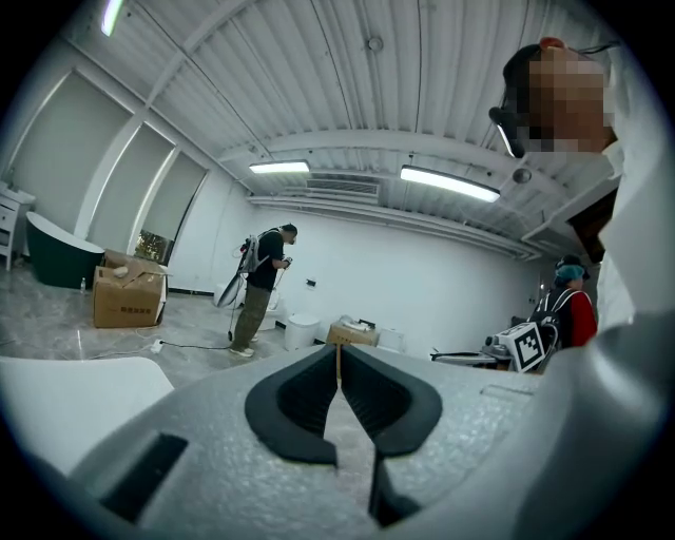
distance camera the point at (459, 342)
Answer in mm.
Maybe 2275 millimetres.
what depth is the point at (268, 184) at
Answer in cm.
I'd estimate 326.7 centimetres.
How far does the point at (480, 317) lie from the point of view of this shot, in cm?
225.0 centimetres.
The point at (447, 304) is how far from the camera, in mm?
The camera is 2458 millimetres from the point at (447, 304).
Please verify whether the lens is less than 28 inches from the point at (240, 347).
no
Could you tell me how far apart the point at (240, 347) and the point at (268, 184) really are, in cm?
Approximately 336.9 centimetres.
